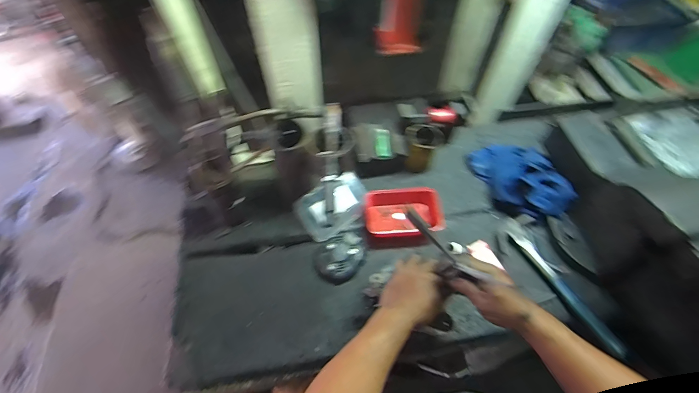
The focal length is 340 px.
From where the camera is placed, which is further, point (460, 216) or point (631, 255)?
point (460, 216)

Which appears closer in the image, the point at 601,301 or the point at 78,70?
the point at 601,301

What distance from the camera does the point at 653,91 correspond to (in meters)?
1.231

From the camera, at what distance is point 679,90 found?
1.205 meters

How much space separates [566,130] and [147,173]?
2.127 metres

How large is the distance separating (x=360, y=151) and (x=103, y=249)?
1672 millimetres

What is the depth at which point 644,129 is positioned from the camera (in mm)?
1009

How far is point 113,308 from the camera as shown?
5.533 ft

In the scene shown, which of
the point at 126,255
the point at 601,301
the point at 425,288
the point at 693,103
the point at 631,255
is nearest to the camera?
the point at 425,288

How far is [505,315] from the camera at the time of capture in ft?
1.664

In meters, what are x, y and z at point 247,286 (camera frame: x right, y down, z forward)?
(-0.240, 0.214, 0.801)

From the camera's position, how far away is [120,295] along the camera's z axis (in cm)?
173.3

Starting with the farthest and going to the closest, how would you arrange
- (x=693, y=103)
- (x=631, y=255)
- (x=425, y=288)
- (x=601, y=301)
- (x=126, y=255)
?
1. (x=126, y=255)
2. (x=693, y=103)
3. (x=601, y=301)
4. (x=631, y=255)
5. (x=425, y=288)

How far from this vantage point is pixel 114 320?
5.436 feet

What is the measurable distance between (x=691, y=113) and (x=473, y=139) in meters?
0.674

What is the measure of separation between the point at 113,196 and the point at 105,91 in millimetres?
585

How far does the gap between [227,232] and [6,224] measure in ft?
7.284

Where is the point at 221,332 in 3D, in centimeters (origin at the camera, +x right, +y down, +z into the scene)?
(-27.6, 29.4, 73.1)

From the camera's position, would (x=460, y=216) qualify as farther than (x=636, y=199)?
Yes

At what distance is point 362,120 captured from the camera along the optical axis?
1261mm

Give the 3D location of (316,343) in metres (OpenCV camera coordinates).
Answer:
(-0.069, 0.308, 0.707)

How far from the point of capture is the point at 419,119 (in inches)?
34.70

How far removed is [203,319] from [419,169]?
0.636 m
